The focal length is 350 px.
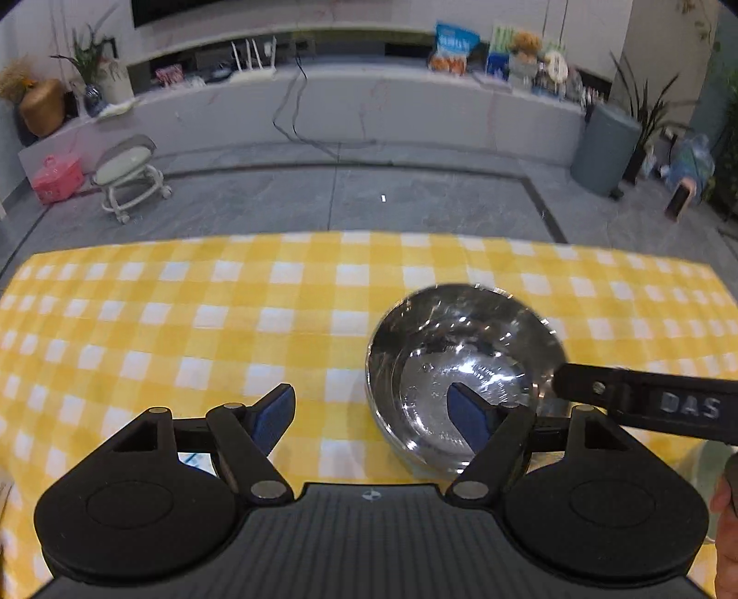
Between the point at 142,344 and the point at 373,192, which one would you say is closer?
the point at 142,344

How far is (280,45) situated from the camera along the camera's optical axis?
1191mm

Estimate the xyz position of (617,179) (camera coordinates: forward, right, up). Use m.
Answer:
(1.197, 1.142, 0.582)

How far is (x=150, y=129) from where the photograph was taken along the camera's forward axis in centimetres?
123.6

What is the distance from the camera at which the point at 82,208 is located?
112.1cm

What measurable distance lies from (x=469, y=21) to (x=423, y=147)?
689 millimetres

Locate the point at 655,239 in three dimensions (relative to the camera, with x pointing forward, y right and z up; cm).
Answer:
(109.8, 126.0, 29.3)

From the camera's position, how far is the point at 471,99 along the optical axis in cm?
121.3

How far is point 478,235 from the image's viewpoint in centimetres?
101.3

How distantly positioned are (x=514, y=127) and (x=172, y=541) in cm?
164.8

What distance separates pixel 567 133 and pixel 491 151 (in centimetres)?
39.8

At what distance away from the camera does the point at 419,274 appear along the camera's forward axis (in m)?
0.325

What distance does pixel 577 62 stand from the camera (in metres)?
1.164

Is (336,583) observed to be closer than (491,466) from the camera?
Yes

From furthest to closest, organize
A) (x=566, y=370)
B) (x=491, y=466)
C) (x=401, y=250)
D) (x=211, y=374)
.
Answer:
(x=401, y=250), (x=211, y=374), (x=566, y=370), (x=491, y=466)

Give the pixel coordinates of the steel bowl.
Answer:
(466, 364)

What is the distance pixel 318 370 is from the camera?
25.9 cm

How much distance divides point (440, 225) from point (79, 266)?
951 mm
